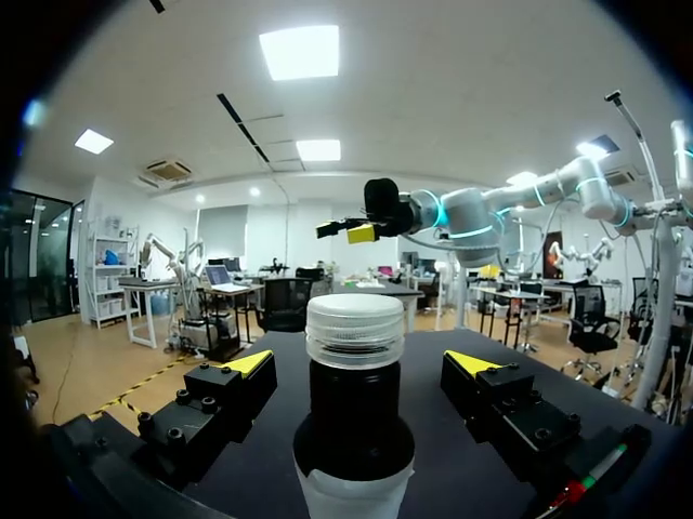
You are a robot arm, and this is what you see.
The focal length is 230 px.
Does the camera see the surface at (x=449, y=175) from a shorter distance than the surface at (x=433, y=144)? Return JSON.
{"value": false}
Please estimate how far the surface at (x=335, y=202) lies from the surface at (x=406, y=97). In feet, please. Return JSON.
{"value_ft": 10.7}
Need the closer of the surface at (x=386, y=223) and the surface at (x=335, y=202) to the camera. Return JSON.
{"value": "surface at (x=386, y=223)"}
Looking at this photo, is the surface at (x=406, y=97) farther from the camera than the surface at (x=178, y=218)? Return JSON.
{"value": false}
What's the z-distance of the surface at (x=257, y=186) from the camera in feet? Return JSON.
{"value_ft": 13.0}
